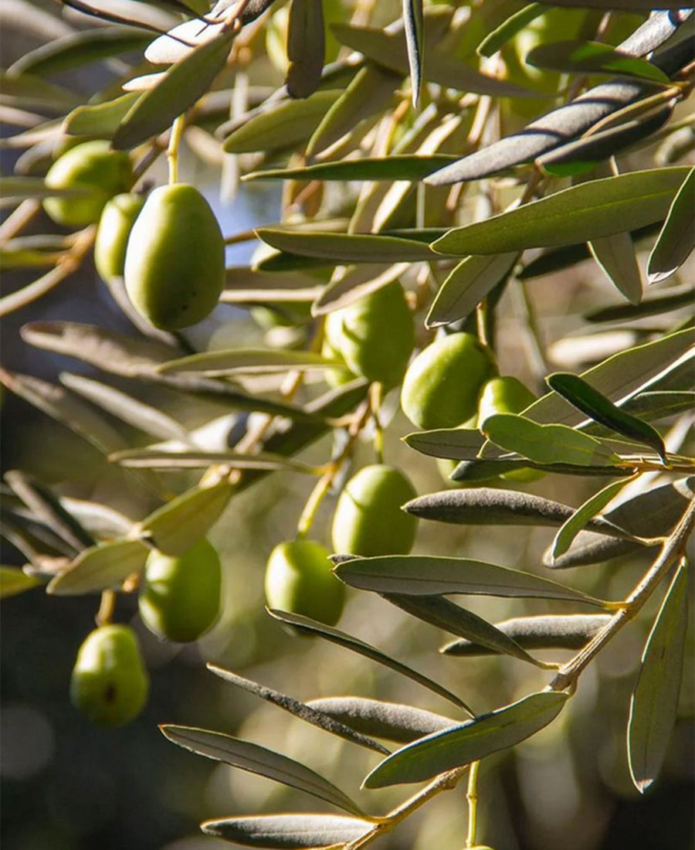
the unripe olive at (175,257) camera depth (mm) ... 294
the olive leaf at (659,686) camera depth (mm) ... 276
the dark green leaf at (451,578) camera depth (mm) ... 263
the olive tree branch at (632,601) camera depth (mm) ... 265
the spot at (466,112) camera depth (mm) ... 352
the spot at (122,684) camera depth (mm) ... 361
